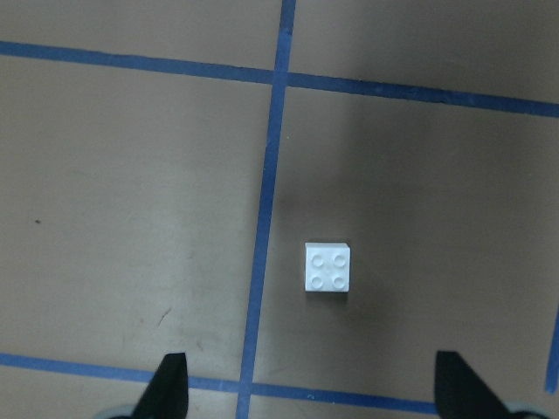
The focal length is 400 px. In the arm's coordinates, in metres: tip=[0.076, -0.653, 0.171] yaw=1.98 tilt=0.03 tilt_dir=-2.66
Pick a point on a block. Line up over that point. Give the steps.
Block: pixel (327, 259)
Spot straight below the gripper: (299, 267)
Gap right in the picture: about 0.020 m
Gap up in the picture: about 0.010 m
Picture right, in the arm's axes = (cos(yaw), sin(yaw)) = (cos(1.98), sin(1.98)) = (-0.398, 0.917)
Picture up, in the arm's axes = (-sin(yaw), cos(yaw)) = (-0.917, -0.398)
Move = gap right * picture right + gap up * picture up = 0.020 * (-0.398, 0.917) + 0.010 * (-0.917, -0.398) = (-0.017, 0.014) m
Target = tip + move = (0.076, -0.653) + (-0.017, 0.014) = (0.059, -0.639) m
Length of the move = sqrt((-0.017)^2 + 0.014^2) = 0.022 m
Lined up to begin with (within 0.02 m)? 0.022 >= 0.02, so no
